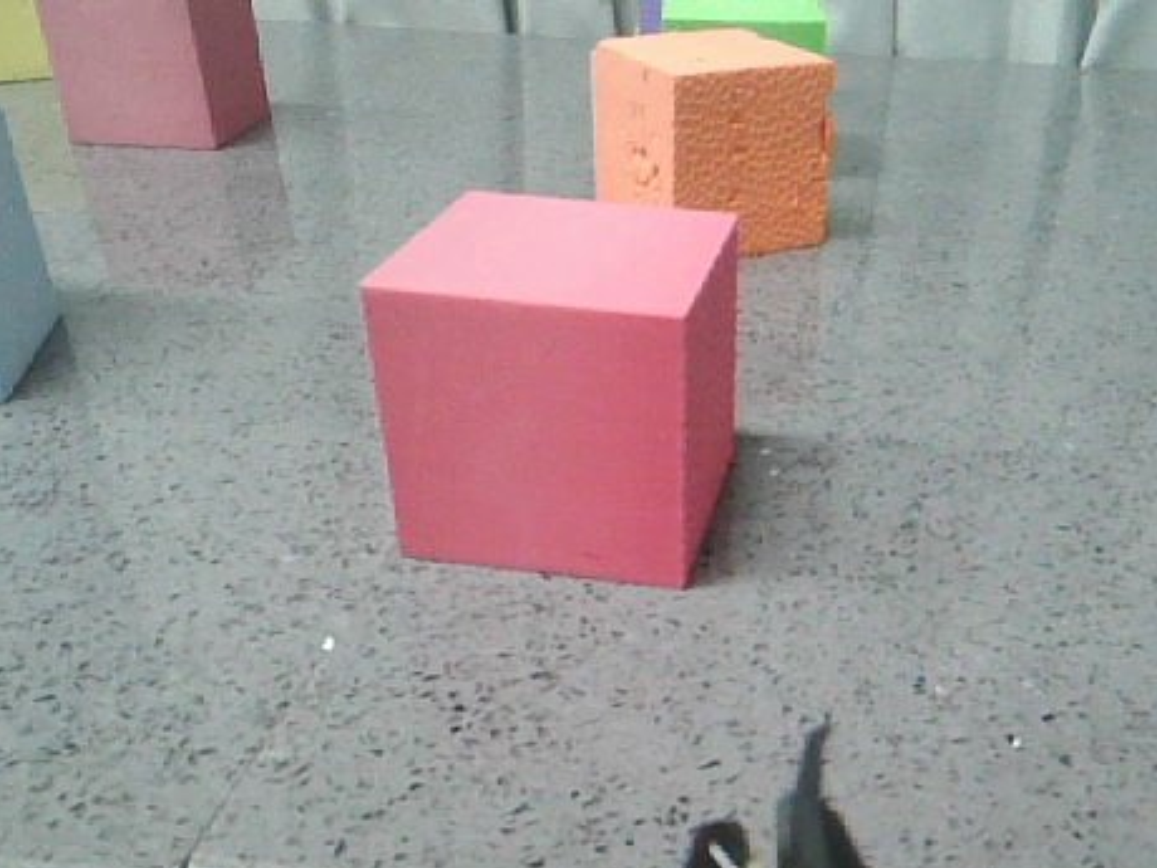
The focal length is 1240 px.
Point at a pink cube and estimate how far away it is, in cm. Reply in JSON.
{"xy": [552, 338], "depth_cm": 23.0}
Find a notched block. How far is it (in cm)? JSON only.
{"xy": [710, 114], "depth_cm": 39.2}
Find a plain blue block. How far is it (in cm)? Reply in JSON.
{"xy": [6, 303], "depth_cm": 32.2}
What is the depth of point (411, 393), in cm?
24.1
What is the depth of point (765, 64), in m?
0.396
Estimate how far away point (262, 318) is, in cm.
36.7
